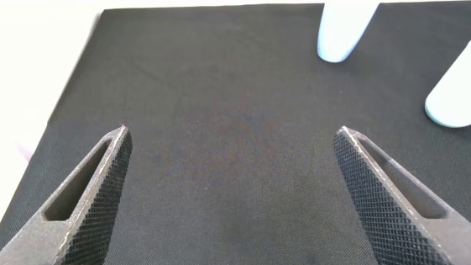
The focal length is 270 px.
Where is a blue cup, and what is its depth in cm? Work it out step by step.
Location: (345, 30)
Endpoints: (321, 15), (361, 36)
Span in the image = sqrt((361 - 321)^2 + (36 - 15)^2) = 45 px
Real span ≈ 7.2 cm
Depth = focal length * real span / span in the image = 270 * 7.2 / 45 = 43.2 cm
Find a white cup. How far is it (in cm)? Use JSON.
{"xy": [457, 88], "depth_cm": 34.5}
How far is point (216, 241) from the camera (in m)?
0.298
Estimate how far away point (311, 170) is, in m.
0.350
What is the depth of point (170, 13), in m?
0.646
